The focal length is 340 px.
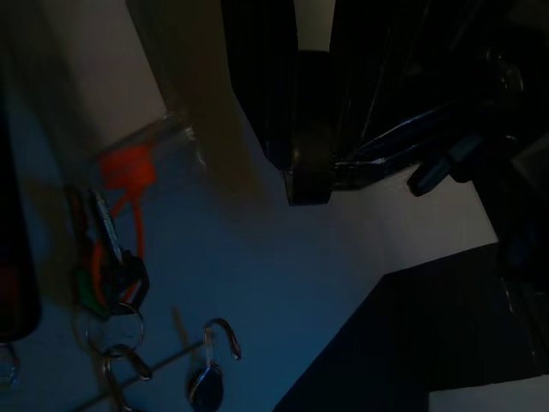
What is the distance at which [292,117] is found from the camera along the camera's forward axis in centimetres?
7.8

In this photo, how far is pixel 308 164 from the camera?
3.26 inches

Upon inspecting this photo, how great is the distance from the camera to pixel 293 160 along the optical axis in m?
0.082

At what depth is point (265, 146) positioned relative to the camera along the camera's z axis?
0.082 meters
